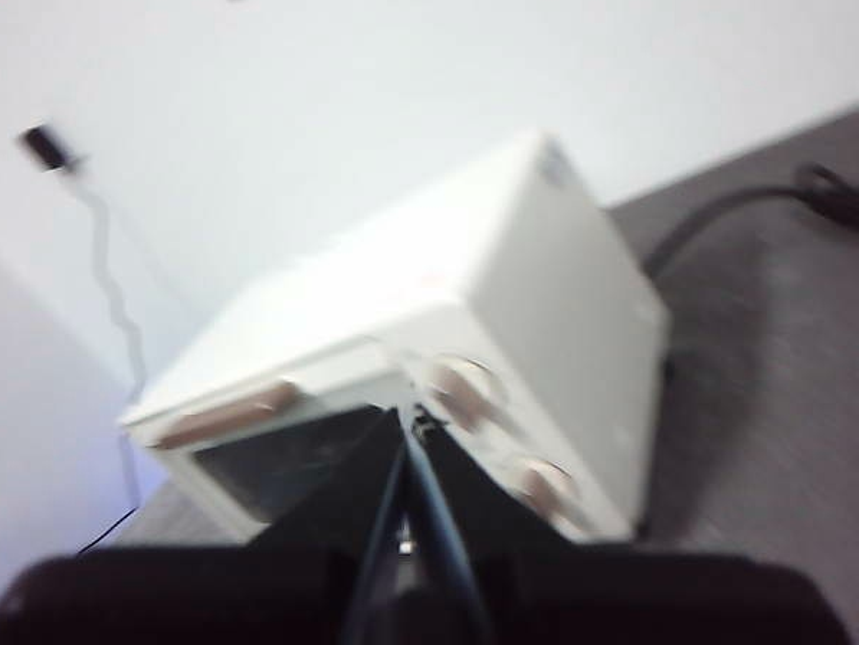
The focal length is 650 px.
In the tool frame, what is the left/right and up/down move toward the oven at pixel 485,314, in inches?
1.5 inches right, 2.0 inches down.
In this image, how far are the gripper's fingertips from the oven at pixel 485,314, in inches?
About 7.5 inches.
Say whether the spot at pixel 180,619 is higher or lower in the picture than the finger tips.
Lower.
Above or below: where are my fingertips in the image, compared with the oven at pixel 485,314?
Below.
